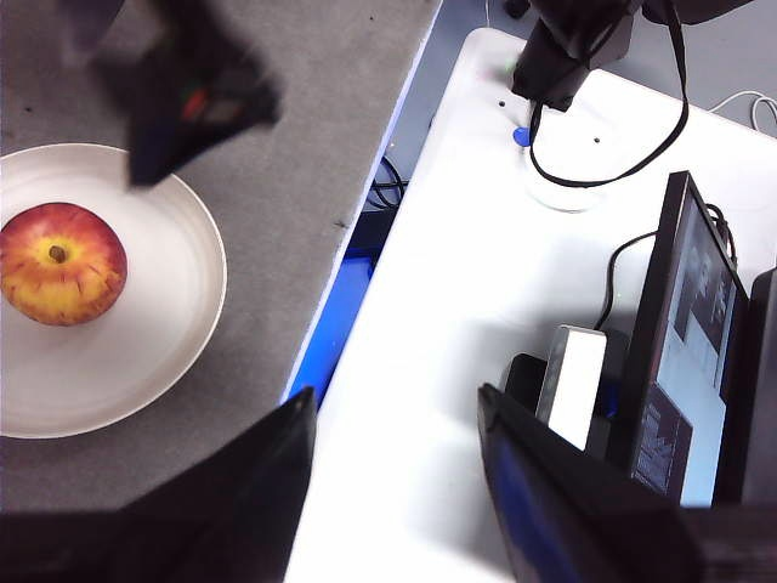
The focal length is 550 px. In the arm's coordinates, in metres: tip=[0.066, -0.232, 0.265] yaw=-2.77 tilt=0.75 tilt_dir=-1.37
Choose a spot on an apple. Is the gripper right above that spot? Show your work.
Apple: at (63, 260)
Going straight down, the gripper lands at: (340, 473)
Offset right in the picture ≈ -0.170 m
Offset up in the picture ≈ 0.115 m
Picture right, in the arm's axes = (cos(yaw), sin(yaw)) = (cos(-2.77), sin(-2.77)) = (-0.932, -0.363)
Picture up, in the arm's axes = (-sin(yaw), cos(yaw)) = (0.363, -0.932)
Move = offset right × picture right + offset up × picture up = -0.170 × (-0.932, -0.363) + 0.115 × (0.363, -0.932) = (0.200, -0.045) m
Target = tip + move = (0.066, -0.232) + (0.200, -0.045) = (0.266, -0.277) m
Length of the move = √(0.200² + (-0.045)²) = 0.205 m
Lined up (within 0.02 m)? 0.205 ≥ 0.02, so no
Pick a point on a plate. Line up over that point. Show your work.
Plate: at (74, 379)
Going straight down, the gripper lands at: (340, 473)
Offset right in the picture ≈ -0.170 m
Offset up in the picture ≈ 0.056 m
Picture right, in the arm's axes = (cos(yaw), sin(yaw)) = (cos(-2.77), sin(-2.77)) = (-0.932, -0.363)
Picture up, in the arm's axes = (-sin(yaw), cos(yaw)) = (0.363, -0.932)
Move = offset right × picture right + offset up × picture up = -0.170 × (-0.932, -0.363) + 0.056 × (0.363, -0.932) = (0.179, 0.010) m
Target = tip + move = (0.066, -0.232) + (0.179, 0.010) = (0.245, -0.222) m
Length of the move = √(0.179² + 0.010²) = 0.179 m
Already lined up (within 0.02 m)? 0.179 ≥ 0.02, so no
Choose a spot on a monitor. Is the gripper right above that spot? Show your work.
Monitor: at (673, 397)
Going straight down, the gripper lands at: (340, 473)
Offset right in the picture ≈ 0.182 m
Offset up in the picture ≈ 0.035 m
Picture right, in the arm's axes = (cos(yaw), sin(yaw)) = (cos(-2.77), sin(-2.77)) = (-0.932, -0.363)
Picture up, in the arm's axes = (-sin(yaw), cos(yaw)) = (0.363, -0.932)
Move = offset right × picture right + offset up × picture up = 0.182 × (-0.932, -0.363) + 0.035 × (0.363, -0.932) = (-0.157, -0.099) m
Target = tip + move = (0.066, -0.232) + (-0.157, -0.099) = (-0.091, -0.331) m
Length of the move = √((-0.157)² + (-0.099)²) = 0.186 m
Lined up (within 0.02 m)? 0.186 ≥ 0.02, so no
